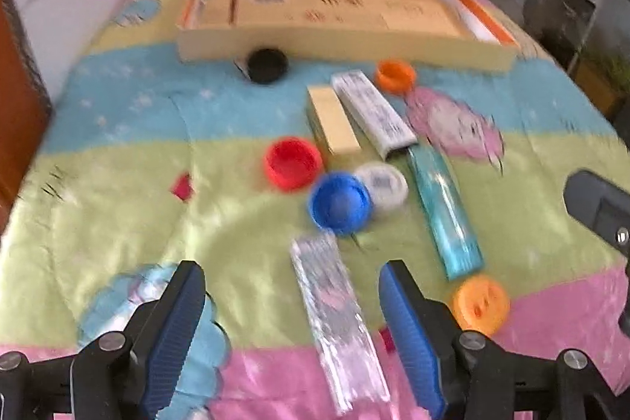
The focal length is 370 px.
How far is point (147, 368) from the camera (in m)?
0.068
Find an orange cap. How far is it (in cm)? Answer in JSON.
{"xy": [480, 304], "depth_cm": 14.8}
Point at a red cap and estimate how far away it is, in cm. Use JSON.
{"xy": [292, 162], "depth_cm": 21.2}
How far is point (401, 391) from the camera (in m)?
0.132
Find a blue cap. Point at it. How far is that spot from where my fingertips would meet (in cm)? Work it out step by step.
Where the fingertips would meet: at (292, 268), depth ≈ 13.1 cm
Blue cap: at (339, 203), depth ≈ 18.6 cm
Ahead = object depth - fingertip depth = 18.6 - 13.1 = 5.5 cm
Right of the fingertips ≈ 2.4 cm
Down from the fingertips ≈ -1.9 cm
Total distance = √(ahead² + right² + down²) = √(5.5² + 2.4² + (-1.9)²) = 6.3 cm
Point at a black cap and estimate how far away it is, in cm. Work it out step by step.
Position in the image: (266, 66)
Edges: (246, 66), (287, 66)
Size in the image = 287 - 246 = 41 px
Physical size ≈ 3.0 cm
Depth = focal length × physical size / size in the image = 370 × 3.0 / 41 = 27.1 cm
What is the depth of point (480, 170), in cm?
21.9
